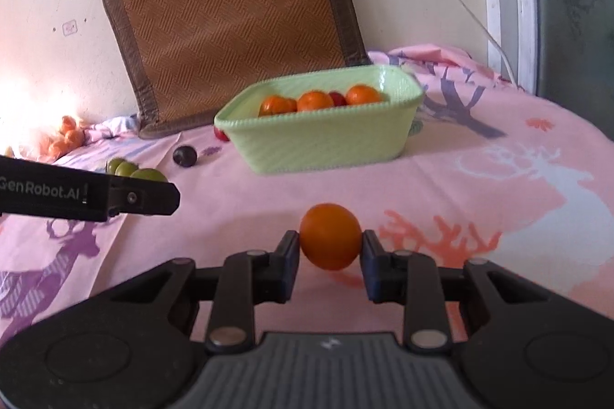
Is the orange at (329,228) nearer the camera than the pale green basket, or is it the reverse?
the orange
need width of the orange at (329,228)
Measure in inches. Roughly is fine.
1 inch
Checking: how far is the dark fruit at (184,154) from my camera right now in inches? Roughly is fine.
12 inches
